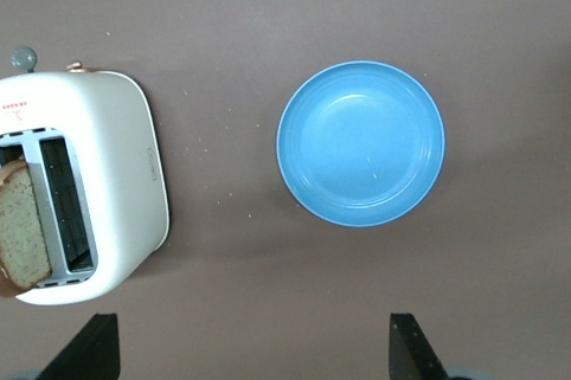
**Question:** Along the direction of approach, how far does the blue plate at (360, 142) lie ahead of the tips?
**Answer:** The fingertips would come level with the blue plate at (360, 142) after a forward move of 402 mm.

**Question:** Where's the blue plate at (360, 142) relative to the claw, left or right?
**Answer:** From the hand's current position, the blue plate at (360, 142) is to the right.

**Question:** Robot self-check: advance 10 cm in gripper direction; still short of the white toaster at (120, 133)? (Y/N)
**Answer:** Y

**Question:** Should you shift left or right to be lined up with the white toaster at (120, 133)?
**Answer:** Relative to the gripper, the white toaster at (120, 133) is on the left.

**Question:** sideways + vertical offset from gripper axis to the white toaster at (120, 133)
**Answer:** The in-plane displacement from the gripper axis to the white toaster at (120, 133) amounts to 157 mm to the left and 52 mm up.

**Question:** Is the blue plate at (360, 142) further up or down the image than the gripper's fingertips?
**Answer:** In the image, the blue plate at (360, 142) appears further up.

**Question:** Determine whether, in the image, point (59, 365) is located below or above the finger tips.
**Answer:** Point (59, 365) appears below the finger tips in the image.

